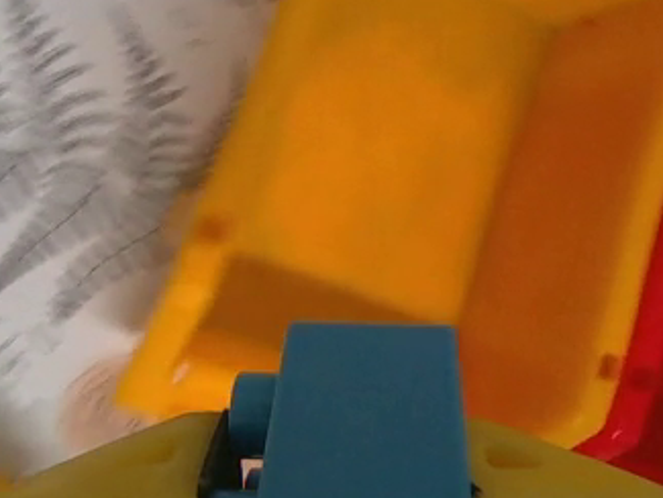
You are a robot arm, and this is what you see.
Q: The blue lego located at (353, 464) is less than 50 mm from camera, true?
A: no
Q: Quick check: how far is the blue lego located at (353, 464) from point (276, 82)? (in mm)
A: approx. 126 mm
Q: How far back from the lens is point (100, 88)? (in mm)
A: approx. 246 mm
Q: Point (276, 82) vs point (574, 482), which is nearer the lens?
A: point (574, 482)
Q: What's the camera depth reading for point (131, 29)? (in mm)
A: approx. 248 mm
